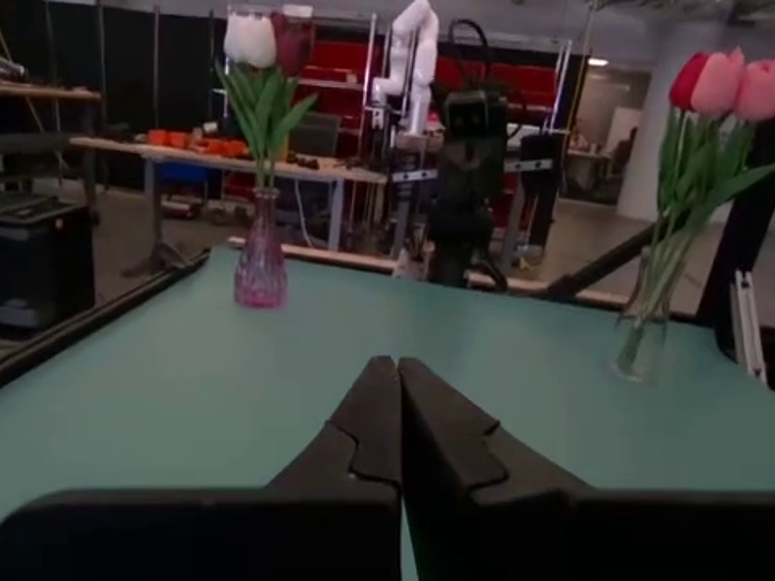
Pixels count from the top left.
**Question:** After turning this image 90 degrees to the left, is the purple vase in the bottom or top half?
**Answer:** Bottom

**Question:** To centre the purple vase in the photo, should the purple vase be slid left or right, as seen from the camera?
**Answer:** Right

